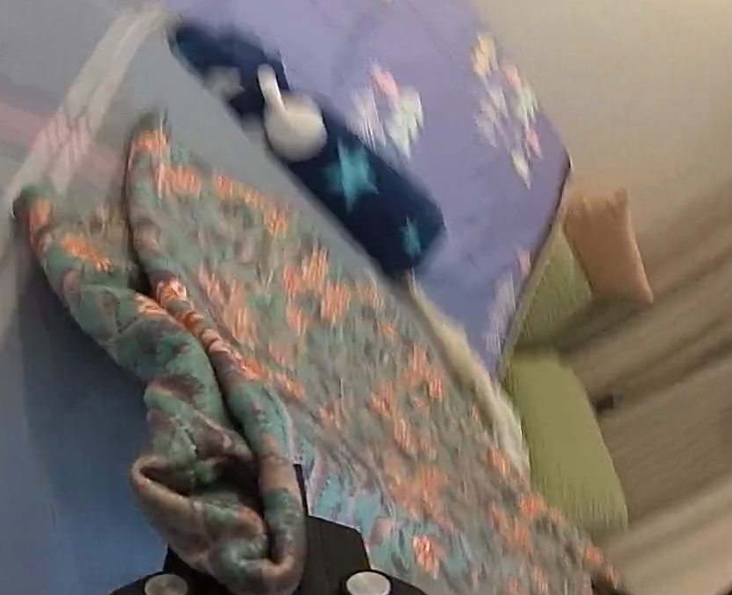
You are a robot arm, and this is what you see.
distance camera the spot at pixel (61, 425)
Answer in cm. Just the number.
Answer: 14.8
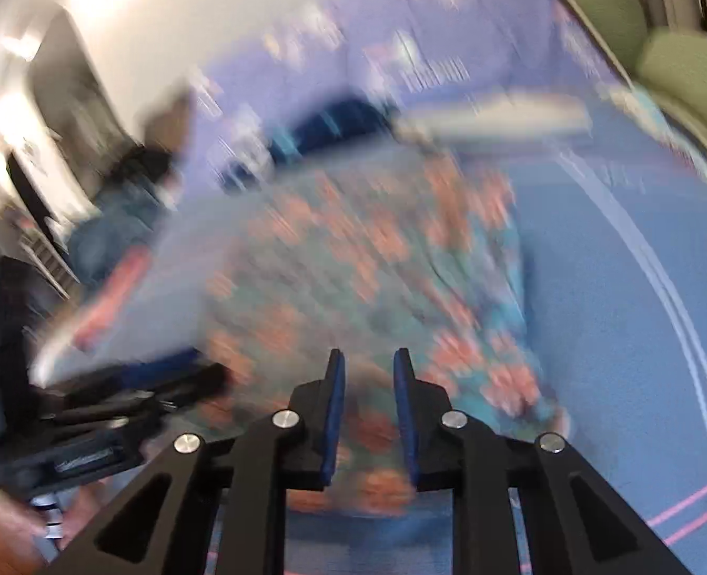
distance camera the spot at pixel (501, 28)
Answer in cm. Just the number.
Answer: 64.3
